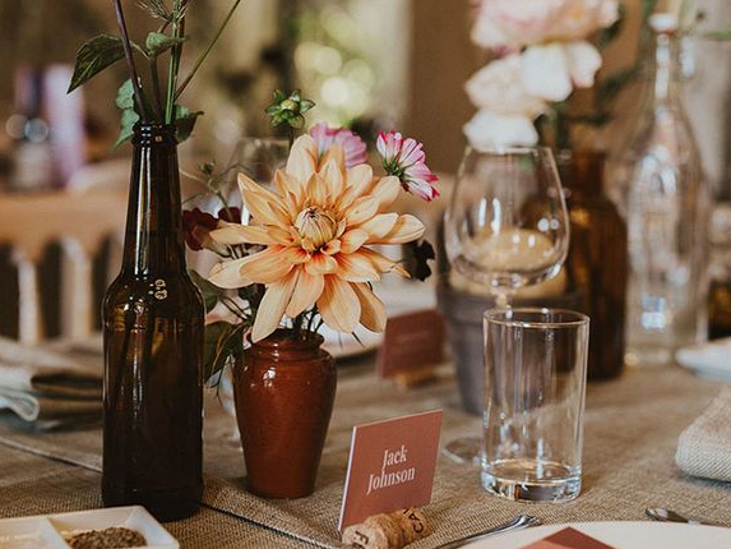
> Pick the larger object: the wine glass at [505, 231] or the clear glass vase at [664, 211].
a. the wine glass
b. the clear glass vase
b
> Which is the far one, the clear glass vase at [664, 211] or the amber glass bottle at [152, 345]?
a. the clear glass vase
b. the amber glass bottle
a
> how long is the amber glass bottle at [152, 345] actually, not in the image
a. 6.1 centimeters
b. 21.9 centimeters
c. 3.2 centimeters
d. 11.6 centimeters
b
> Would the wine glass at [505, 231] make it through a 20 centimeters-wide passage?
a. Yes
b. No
a
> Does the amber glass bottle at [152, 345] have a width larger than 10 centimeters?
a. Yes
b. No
b
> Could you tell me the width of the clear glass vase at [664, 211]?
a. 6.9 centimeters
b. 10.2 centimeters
a
